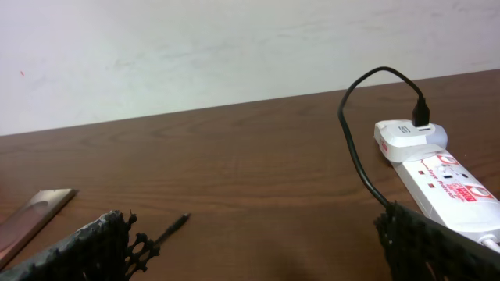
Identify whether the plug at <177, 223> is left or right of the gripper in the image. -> left
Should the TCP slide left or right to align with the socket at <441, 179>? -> right
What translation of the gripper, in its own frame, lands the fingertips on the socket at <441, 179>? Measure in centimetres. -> right: 20.7 cm / down: 8.0 cm / forward: 15.6 cm
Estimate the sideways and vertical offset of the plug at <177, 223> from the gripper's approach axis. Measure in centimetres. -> left: 9.1 cm / down: 16.2 cm
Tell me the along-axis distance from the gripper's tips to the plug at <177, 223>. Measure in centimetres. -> about 17.7 cm
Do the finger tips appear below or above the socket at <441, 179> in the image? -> below
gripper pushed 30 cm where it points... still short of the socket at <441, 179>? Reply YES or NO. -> NO
